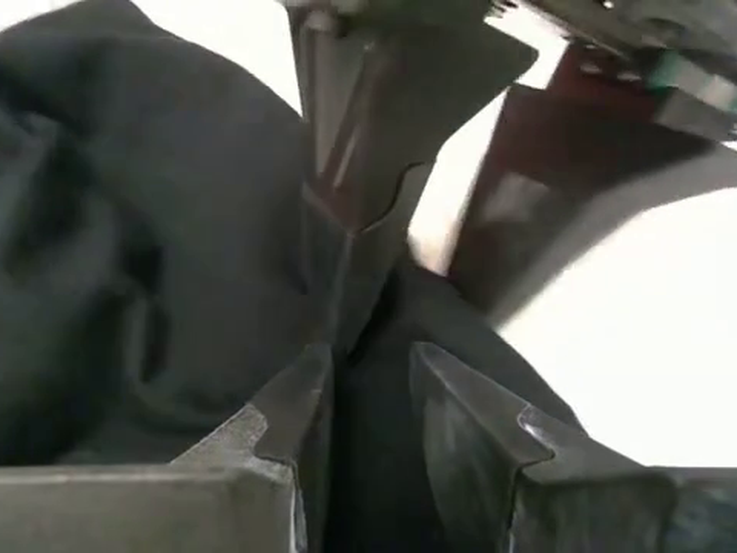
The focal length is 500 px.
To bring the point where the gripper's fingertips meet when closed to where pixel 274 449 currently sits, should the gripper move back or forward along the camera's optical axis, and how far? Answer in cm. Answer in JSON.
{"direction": "back", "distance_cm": 4.9}

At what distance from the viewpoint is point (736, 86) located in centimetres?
12.0

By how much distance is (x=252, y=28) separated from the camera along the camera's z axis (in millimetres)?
197

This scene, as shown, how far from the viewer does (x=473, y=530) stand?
7.4 cm

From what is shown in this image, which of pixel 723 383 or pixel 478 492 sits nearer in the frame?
pixel 478 492

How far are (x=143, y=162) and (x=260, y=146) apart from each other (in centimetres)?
3.7

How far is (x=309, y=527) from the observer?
7.0 centimetres

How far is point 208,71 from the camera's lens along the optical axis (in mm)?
160

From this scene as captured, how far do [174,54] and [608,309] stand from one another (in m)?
0.162

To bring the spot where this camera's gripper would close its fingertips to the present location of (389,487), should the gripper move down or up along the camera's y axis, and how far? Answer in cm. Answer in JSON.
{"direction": "down", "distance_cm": 2.7}

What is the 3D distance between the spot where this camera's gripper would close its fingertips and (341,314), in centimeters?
1.8

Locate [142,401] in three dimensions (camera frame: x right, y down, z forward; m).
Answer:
(-0.057, 0.031, 0.120)

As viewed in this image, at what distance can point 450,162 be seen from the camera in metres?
0.165

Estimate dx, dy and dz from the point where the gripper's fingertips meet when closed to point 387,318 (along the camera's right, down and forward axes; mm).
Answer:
(4, -9, 20)

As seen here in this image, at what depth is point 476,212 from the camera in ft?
0.471

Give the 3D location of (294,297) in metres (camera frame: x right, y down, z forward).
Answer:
(-0.020, 0.006, 0.131)

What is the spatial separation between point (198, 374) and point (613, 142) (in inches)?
4.60

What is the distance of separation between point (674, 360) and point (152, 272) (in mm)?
154

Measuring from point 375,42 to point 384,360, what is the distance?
7.3 cm

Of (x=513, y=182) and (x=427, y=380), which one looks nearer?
(x=427, y=380)

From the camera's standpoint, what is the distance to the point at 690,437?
14.5cm

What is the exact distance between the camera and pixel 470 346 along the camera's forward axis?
125mm

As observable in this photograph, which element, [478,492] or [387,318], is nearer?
[478,492]

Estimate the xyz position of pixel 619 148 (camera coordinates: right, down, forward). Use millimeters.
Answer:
(60, -31, 125)

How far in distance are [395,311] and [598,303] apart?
7.0cm
